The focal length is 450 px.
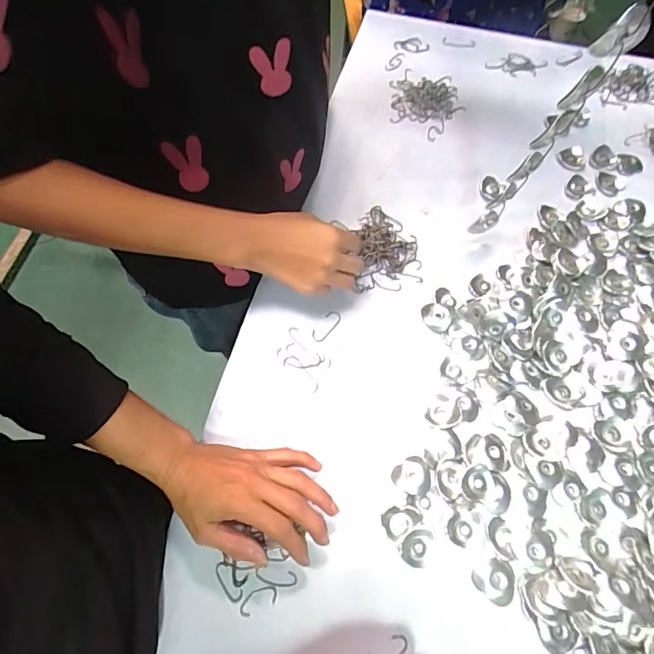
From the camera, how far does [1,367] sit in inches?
12.20

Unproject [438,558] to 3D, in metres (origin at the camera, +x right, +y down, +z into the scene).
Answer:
(0.097, 0.203, 0.397)

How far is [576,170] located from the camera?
1.999 ft

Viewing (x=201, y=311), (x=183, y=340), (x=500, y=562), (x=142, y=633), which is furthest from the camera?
(x=183, y=340)

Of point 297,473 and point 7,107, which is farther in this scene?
point 297,473

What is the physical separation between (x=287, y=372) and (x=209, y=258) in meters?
0.144

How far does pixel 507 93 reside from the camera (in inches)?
27.24

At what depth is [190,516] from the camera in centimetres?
37.1

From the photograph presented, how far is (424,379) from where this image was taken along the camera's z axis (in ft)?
1.533

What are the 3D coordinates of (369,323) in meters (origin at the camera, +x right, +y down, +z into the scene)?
(0.047, -0.004, 0.497)

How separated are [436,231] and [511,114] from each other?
25.5cm

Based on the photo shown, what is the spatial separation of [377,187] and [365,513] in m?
0.393

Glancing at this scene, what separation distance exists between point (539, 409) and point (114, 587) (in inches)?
15.93

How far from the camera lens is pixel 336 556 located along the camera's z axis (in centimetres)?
39.7

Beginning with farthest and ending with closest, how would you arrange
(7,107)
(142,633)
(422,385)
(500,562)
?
(422,385), (500,562), (142,633), (7,107)

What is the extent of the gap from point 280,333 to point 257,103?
9.10 inches

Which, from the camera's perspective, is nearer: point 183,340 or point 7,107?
point 7,107

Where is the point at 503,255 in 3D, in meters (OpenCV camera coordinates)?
(0.216, -0.088, 0.553)

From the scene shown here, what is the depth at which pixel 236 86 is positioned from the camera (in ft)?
1.396

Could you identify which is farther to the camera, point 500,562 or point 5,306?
point 500,562

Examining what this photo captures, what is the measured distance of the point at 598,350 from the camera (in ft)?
1.585

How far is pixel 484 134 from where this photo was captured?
639 millimetres

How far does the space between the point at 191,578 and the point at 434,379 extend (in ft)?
0.948
